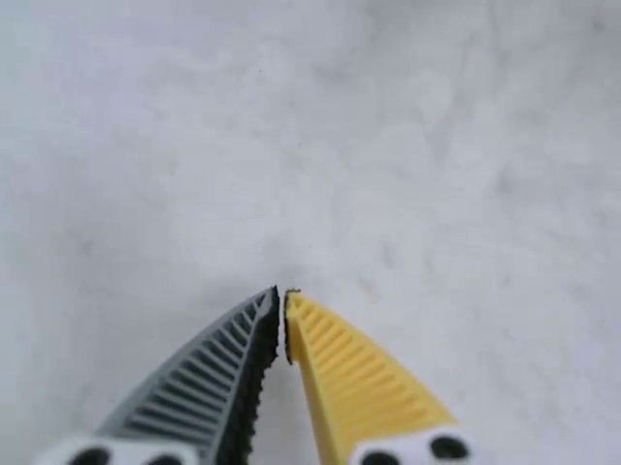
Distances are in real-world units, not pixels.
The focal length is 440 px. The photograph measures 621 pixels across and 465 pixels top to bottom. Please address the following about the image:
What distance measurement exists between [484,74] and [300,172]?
2.93 inches

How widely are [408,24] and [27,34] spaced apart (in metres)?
0.18

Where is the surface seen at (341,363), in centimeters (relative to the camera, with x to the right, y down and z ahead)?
(0.7, 3.1, 10.5)

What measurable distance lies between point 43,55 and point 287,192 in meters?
0.14

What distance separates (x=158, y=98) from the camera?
0.614 ft

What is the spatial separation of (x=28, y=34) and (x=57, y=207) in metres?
0.09

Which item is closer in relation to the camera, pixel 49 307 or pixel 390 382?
pixel 390 382

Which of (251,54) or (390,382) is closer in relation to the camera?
(390,382)

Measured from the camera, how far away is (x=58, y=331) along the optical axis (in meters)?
0.19

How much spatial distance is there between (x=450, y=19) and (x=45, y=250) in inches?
7.51

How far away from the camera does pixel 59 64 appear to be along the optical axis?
20.2cm

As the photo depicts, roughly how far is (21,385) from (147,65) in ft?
0.49

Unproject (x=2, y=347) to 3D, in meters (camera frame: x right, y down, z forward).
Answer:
(-0.133, 0.048, 0.189)

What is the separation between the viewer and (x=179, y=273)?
6.97 inches

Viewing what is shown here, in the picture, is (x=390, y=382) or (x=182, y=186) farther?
(x=182, y=186)

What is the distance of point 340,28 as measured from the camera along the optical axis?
16.6cm

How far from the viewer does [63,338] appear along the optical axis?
7.35 inches

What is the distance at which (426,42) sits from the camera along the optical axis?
0.529 feet

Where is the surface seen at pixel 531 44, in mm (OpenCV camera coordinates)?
(76, -66, 152)

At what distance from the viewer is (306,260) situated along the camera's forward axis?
0.542ft

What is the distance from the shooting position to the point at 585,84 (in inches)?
5.78
